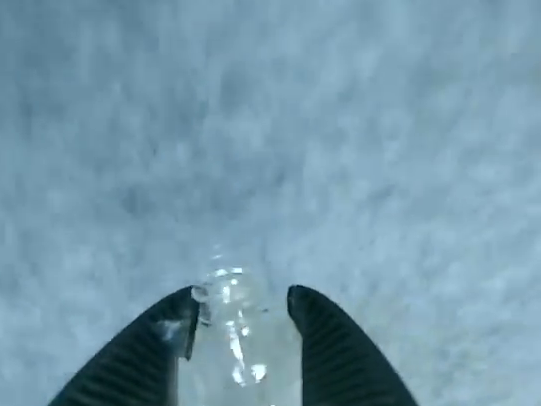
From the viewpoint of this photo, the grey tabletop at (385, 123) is 11.4 cm away.
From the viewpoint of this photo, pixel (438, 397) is 16.8 cm away.
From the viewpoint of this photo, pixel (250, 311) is 14.1 cm away.
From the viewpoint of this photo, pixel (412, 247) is 13.4 cm away.
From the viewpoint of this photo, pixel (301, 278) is 14.2 cm away.
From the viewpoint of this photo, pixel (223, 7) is 10.2 cm away.
